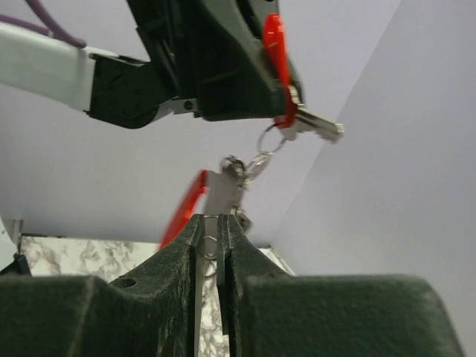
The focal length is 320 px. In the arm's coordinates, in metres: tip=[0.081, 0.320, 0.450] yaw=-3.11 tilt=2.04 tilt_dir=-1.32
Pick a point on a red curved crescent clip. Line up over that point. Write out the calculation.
Red curved crescent clip: pixel (274, 44)
Going straight down, the gripper lands at: (212, 220)
Gap right in the picture: about -0.006 m (measured in the arm's xy plane; from this camera angle, the point appears right of the landing spot)
Gap up in the picture: about 0.014 m
Picture right, in the arm's axes = (cos(yaw), sin(yaw)) = (cos(-3.11), sin(-3.11)) = (-1.000, -0.032)
Picture up, in the arm's axes = (-sin(yaw), cos(yaw)) = (0.032, -1.000)
Move = gap right * picture right + gap up * picture up = -0.006 * (-1.000, -0.032) + 0.014 * (0.032, -1.000) = (0.006, -0.014) m
New position = tip + move = (0.081, 0.320) + (0.006, -0.014) = (0.087, 0.306) m
Length of the move = sqrt(0.006^2 + (-0.014)^2) = 0.015 m
Lined up already (within 0.02 m)? 0.015 < 0.02, so yes
